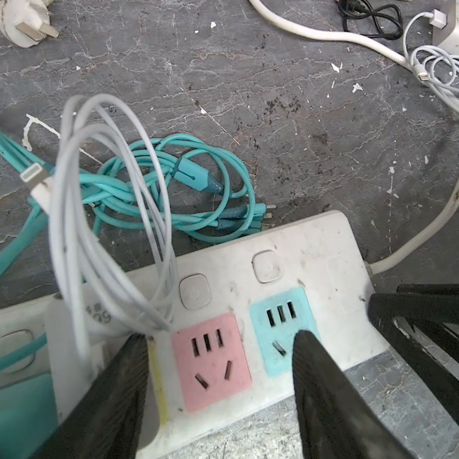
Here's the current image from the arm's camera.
Question: Nudging the white power strip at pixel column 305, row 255 so it sits nearer the image's vertical centre line means moving it which way, left or right?
Answer: left

Question: If the white power strip were dragged vertically to the bottom of the photo, would the bottom-right quarter contain it?
Answer: yes

